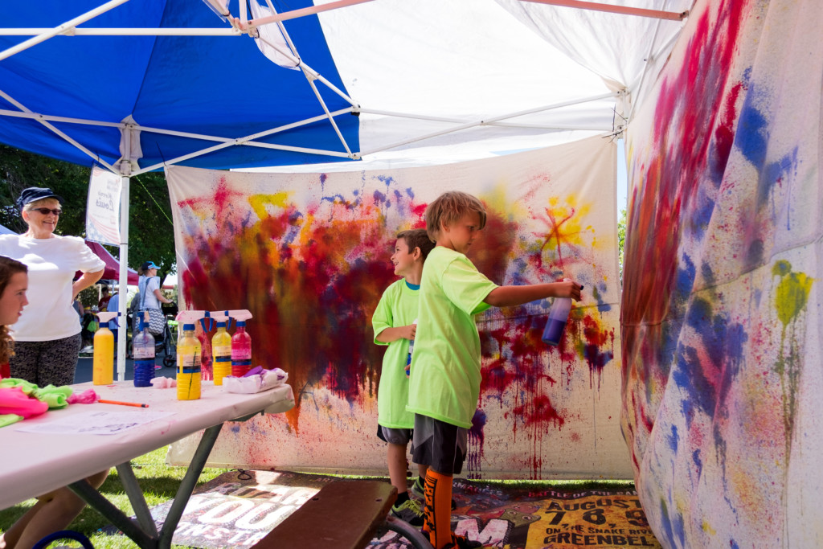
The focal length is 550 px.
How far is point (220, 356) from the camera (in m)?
2.371
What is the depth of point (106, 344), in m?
2.270
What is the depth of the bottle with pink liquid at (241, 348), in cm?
227.9
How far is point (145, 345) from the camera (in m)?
2.230
